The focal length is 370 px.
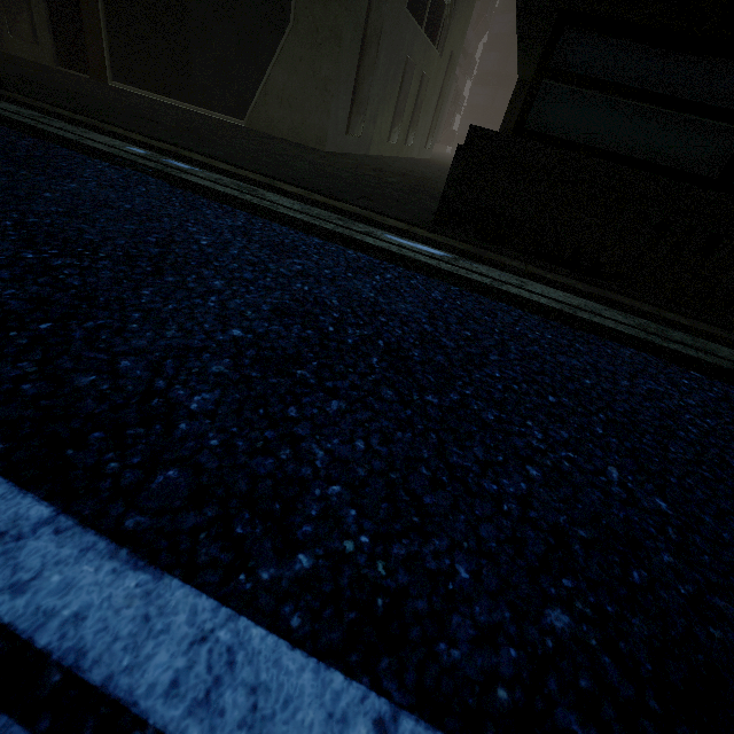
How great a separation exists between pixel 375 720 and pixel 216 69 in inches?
450

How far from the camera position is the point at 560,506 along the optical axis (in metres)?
1.15

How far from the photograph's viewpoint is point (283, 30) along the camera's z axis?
25.2 ft

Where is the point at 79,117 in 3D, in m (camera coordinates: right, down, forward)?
(-3.65, -3.17, 4.67)

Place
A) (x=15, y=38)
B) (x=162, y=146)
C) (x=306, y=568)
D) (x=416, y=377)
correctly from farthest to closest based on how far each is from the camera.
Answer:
(x=15, y=38), (x=162, y=146), (x=416, y=377), (x=306, y=568)

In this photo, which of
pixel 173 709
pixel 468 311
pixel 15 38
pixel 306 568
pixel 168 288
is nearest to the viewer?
pixel 173 709

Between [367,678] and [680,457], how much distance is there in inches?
62.3

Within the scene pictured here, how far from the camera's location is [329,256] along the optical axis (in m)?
2.59

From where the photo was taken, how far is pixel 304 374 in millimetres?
1393

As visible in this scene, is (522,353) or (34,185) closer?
(522,353)

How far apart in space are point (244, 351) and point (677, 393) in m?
2.31

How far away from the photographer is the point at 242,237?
8.13 ft

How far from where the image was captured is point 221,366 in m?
1.32

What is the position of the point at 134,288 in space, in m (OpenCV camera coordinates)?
(-1.02, -0.35, 1.62)

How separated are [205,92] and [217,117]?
59cm

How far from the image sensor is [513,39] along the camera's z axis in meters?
36.1

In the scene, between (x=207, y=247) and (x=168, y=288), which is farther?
(x=207, y=247)

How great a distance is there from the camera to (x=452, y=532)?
98 centimetres

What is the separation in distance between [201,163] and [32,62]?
10.3 m

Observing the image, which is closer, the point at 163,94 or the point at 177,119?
the point at 177,119

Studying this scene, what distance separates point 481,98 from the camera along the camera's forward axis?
39875 millimetres

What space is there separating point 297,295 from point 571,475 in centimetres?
148

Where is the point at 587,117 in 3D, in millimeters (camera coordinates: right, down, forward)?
(2172, -2455, 3611)
